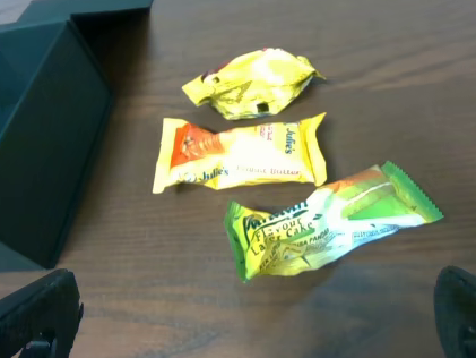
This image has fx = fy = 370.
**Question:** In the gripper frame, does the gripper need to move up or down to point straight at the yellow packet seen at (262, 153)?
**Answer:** down

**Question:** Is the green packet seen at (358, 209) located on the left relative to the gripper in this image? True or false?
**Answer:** false

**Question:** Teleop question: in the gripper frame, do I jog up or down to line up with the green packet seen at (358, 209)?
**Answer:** down

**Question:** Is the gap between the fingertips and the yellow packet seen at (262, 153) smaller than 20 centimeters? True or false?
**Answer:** true

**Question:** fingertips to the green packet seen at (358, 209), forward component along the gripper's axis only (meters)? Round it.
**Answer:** 0.11 meters

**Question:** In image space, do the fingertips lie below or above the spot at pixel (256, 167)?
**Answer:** below

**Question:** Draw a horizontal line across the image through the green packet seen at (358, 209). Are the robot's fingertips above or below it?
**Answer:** below

